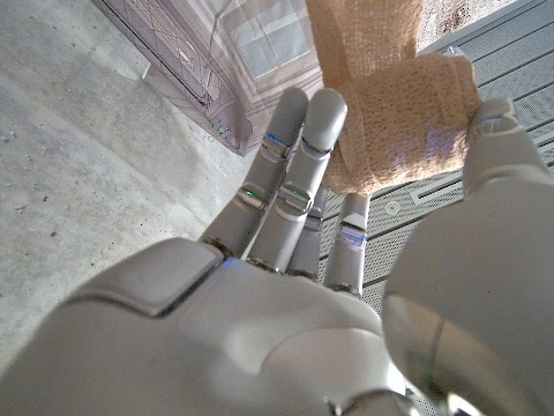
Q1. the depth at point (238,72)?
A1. It's roughly 29 inches from the lens.

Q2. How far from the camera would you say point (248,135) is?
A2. The depth is 34 inches.

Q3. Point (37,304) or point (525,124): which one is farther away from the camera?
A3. It would be point (525,124).

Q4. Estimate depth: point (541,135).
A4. Around 41 inches.

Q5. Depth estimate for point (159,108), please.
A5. 34 inches from the camera.

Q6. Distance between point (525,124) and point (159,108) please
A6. Roughly 64 inches in a straight line.

